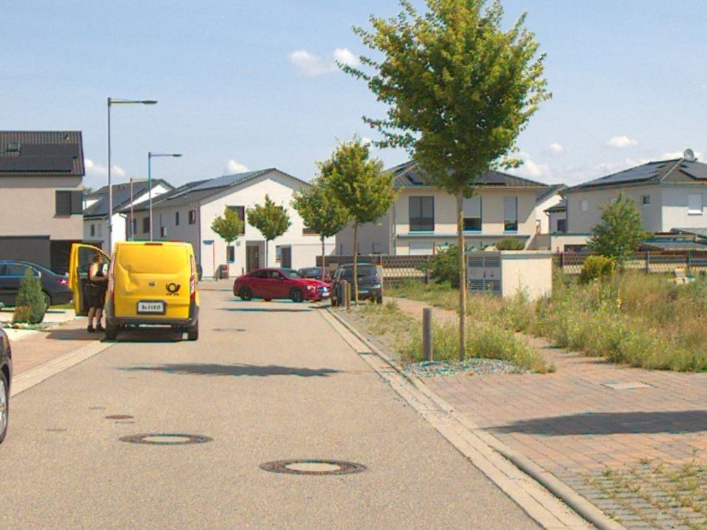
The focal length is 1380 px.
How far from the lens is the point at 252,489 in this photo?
9748 millimetres

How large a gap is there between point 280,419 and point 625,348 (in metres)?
8.38

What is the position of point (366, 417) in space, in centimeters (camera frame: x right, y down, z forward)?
(13, 154, 1465)

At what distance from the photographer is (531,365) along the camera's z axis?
20.5m

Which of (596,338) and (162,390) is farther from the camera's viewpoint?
(596,338)

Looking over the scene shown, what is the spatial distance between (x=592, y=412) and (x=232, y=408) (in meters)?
3.92

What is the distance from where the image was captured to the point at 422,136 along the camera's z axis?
2062cm

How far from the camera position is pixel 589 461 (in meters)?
11.0

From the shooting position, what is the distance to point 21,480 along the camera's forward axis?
986 cm

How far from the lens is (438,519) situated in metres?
8.62

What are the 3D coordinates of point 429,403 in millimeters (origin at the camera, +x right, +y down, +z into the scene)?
(895, 1556, 16285)

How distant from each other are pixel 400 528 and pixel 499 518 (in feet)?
2.28

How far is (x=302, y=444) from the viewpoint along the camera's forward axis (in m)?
12.2

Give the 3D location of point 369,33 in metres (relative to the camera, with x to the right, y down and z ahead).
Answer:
(0.25, -3.34, 20.98)

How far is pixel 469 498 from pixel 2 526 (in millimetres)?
3141

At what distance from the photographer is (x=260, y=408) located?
1547cm

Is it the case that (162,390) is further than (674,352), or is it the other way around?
(674,352)

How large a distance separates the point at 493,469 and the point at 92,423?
15.4ft

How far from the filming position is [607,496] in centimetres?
937

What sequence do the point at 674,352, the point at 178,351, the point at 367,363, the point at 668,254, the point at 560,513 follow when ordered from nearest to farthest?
the point at 560,513 < the point at 674,352 < the point at 367,363 < the point at 178,351 < the point at 668,254

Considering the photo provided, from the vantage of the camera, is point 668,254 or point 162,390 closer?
point 162,390

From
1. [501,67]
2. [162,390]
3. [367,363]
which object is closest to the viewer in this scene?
[162,390]

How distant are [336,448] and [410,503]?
2975 millimetres
